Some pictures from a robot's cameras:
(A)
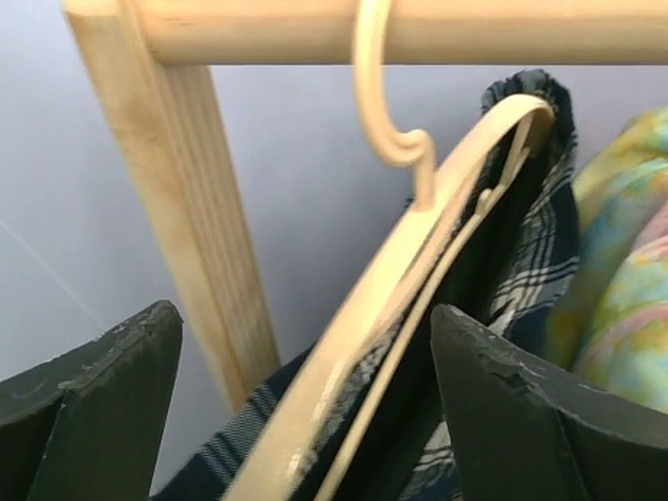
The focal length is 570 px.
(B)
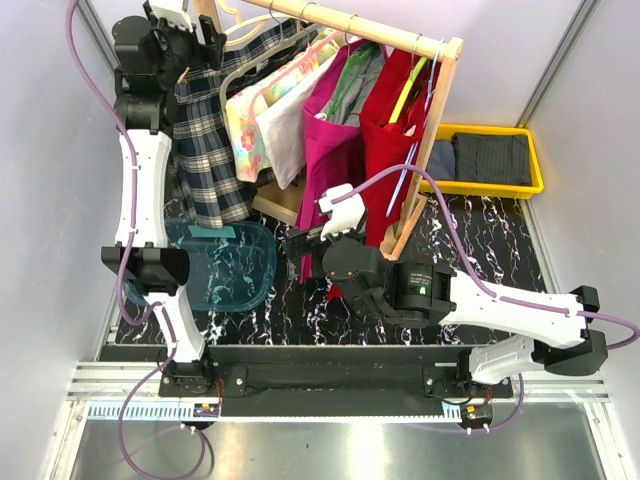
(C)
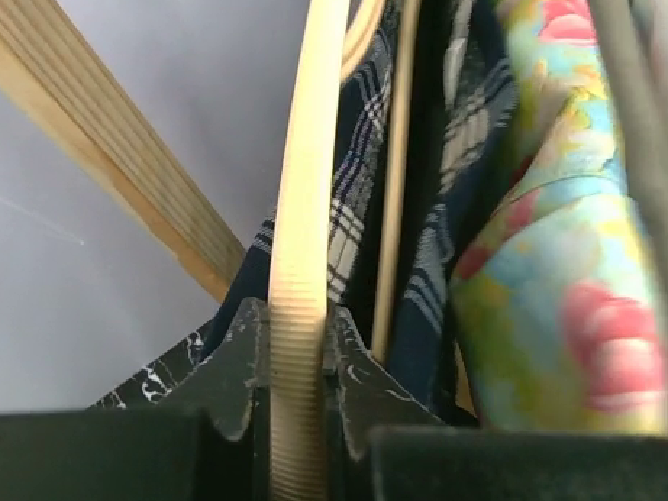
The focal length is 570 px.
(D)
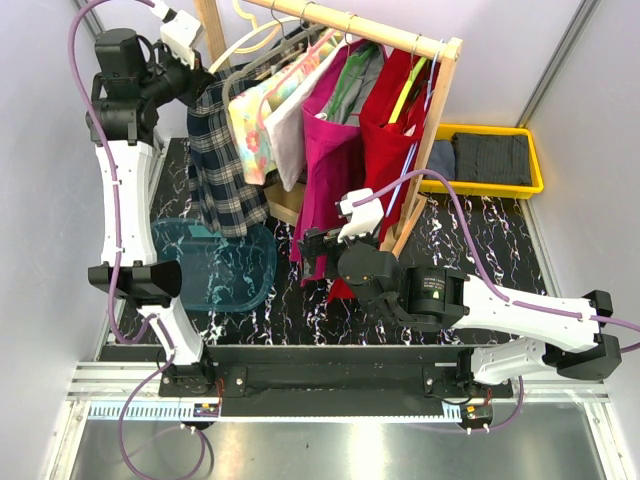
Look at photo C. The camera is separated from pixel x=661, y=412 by 14.1 centimeters.
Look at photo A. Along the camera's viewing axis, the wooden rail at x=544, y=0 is 13.3 centimeters out.
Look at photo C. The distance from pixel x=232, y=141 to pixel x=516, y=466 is 49.0 centimeters.
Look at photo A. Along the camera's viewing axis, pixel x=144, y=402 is 11.7 centimeters out.
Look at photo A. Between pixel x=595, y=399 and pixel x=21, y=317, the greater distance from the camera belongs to pixel x=21, y=317.
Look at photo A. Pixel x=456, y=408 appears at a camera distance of 12.4 centimeters.
